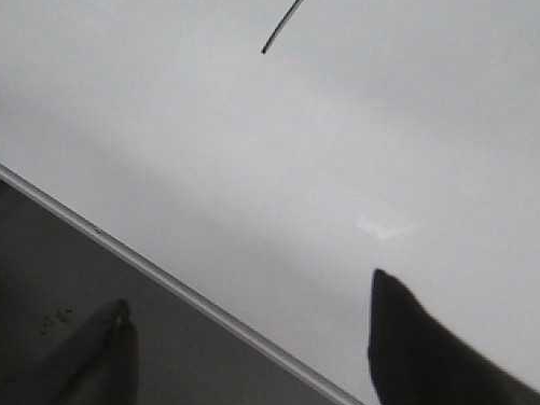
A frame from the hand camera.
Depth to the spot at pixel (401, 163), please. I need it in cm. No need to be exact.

32

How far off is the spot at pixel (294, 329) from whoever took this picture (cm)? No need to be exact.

44

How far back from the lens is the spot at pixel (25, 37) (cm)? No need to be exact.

42

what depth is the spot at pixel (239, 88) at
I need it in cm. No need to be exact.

35

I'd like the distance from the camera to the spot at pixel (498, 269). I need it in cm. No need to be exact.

32

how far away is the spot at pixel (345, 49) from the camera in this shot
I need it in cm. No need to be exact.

30

